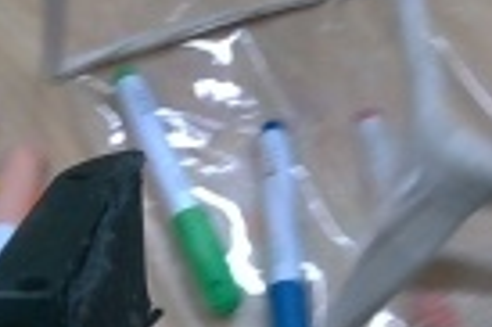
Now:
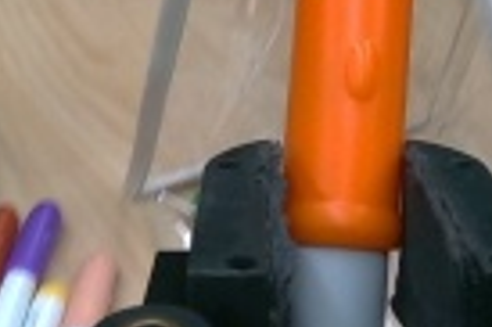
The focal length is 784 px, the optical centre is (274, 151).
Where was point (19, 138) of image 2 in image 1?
out of view
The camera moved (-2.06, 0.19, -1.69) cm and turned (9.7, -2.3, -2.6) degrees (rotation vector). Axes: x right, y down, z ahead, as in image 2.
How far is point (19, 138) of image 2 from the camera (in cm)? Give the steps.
Same point in image 1: out of view, so can't triangulate
Depth by eye ≈ 42.4 cm
